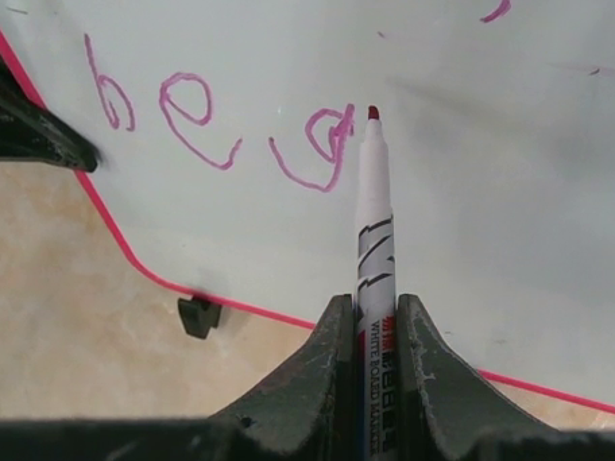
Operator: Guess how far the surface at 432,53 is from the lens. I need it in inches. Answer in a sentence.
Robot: The surface at 432,53 appears at a camera distance of 6.5 inches.
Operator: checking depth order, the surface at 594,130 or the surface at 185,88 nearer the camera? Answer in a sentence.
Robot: Between the surface at 594,130 and the surface at 185,88, the one more in the foreground is the surface at 594,130.
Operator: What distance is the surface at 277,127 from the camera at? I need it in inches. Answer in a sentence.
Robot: Seen from the camera, the surface at 277,127 lies at a depth of 8.5 inches.
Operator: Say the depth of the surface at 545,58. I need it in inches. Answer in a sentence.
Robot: The camera is separated from the surface at 545,58 by 6.0 inches.
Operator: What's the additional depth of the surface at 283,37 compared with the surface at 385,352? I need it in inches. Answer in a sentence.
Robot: How much farther the surface at 283,37 is than the surface at 385,352 from the camera: 2.8 inches.
